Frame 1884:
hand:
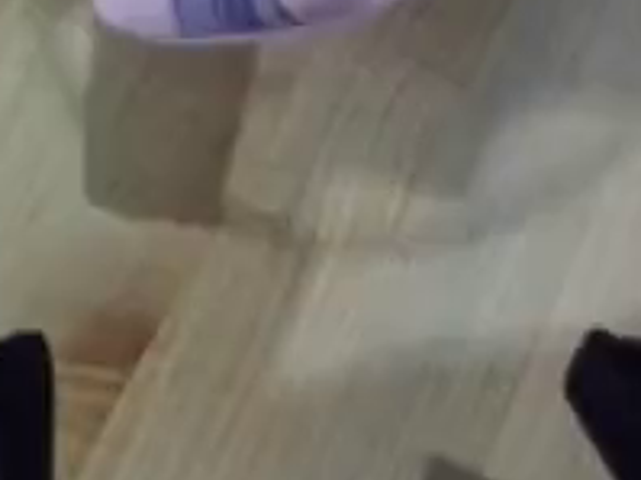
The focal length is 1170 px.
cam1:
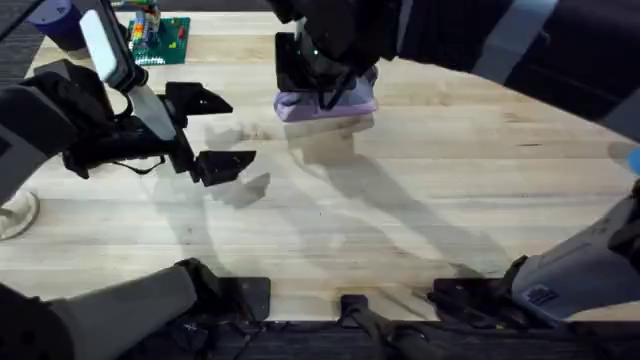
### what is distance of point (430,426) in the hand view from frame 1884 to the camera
roughly 32 cm

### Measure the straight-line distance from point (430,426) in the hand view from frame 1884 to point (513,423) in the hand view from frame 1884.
roughly 2 cm

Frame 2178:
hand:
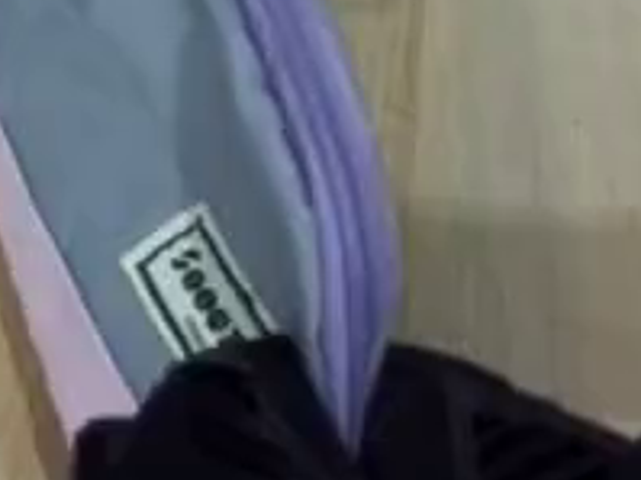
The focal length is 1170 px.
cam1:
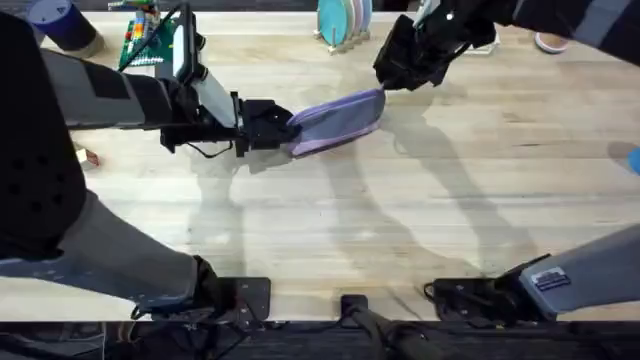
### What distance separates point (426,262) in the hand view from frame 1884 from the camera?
roughly 34 cm

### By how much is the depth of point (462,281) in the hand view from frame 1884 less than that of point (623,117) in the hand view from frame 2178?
6 cm

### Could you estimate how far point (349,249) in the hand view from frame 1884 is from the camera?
roughly 34 cm

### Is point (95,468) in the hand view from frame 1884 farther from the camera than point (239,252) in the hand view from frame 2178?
yes

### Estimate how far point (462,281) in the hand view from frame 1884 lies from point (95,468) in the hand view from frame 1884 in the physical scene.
roughly 11 cm

